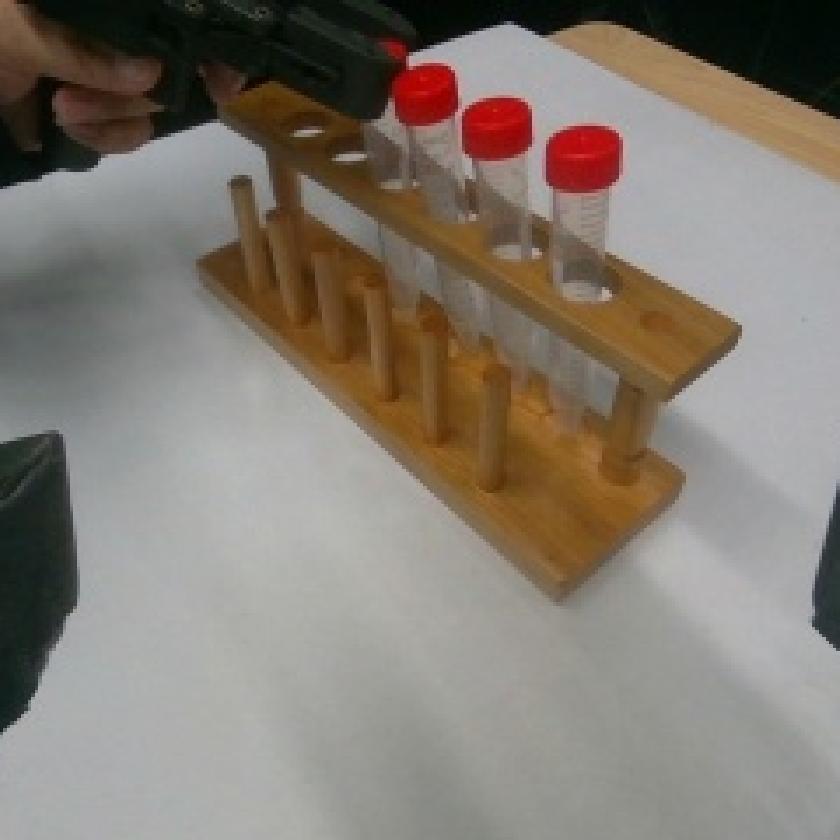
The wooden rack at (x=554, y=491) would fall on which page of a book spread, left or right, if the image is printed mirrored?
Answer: Left.
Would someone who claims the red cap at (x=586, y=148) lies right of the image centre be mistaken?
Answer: No.
